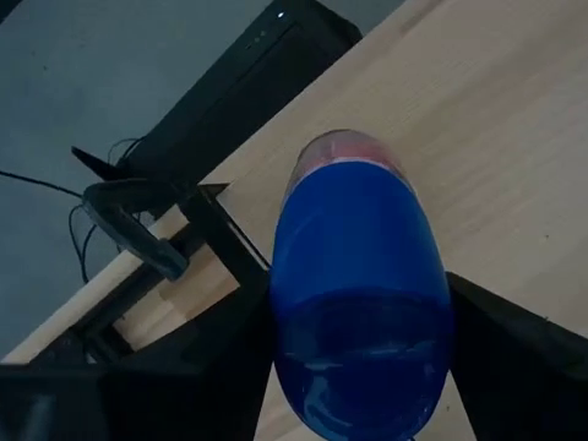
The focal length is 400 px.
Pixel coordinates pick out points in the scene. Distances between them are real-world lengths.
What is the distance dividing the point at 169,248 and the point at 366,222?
0.847 ft

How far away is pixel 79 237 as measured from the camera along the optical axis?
4.024 feet

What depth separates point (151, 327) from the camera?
364mm

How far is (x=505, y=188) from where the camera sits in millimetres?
158

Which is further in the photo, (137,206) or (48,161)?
(48,161)

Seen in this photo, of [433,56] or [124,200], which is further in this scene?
[124,200]

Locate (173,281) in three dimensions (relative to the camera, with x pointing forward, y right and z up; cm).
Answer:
(32.6, -9.6, -4.9)

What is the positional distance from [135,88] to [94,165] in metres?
0.626

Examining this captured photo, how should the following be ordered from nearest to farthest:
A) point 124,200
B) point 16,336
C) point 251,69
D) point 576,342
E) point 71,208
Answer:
point 576,342 < point 124,200 < point 251,69 < point 71,208 < point 16,336

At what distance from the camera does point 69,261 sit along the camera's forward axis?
1273 millimetres

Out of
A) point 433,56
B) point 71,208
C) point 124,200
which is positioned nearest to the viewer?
point 433,56

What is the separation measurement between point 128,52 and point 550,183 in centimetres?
124.4

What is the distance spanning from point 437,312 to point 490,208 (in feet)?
0.325

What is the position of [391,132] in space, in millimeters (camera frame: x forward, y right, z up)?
(164, 41, 37)

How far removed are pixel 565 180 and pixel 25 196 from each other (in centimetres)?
145.5

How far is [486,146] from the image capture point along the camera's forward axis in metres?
0.157

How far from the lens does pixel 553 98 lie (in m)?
0.150

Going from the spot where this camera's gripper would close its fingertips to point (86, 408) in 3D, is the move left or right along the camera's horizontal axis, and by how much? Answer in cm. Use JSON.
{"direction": "left", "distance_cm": 3.7}

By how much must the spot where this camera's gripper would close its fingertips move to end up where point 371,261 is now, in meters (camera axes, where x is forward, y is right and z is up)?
(-0.025, -0.003, 0.012)

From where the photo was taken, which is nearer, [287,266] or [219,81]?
[287,266]

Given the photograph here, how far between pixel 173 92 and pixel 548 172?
114.1 centimetres

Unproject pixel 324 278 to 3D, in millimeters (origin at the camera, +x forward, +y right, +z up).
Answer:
(82, 6, -12)

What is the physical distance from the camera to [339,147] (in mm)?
123

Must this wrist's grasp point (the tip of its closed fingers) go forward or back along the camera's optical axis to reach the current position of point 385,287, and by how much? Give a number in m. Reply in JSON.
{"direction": "back", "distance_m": 0.030}

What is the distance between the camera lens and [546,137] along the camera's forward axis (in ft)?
0.500

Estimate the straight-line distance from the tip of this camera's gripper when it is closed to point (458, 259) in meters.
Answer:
0.077

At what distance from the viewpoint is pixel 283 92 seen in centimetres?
65.1
